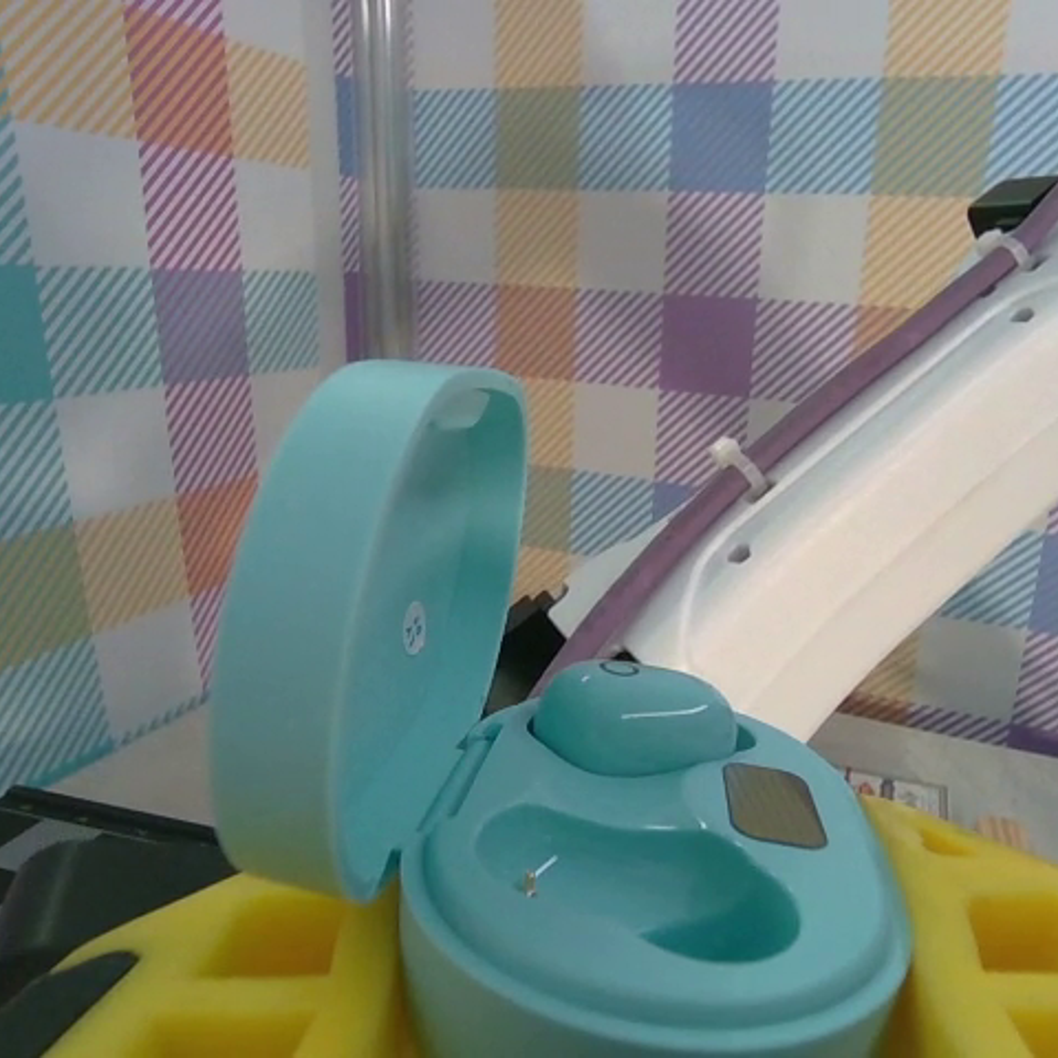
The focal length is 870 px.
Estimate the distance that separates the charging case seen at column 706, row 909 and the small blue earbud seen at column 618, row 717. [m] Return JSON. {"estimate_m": 0.018}
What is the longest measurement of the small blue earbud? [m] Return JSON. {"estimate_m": 0.019}
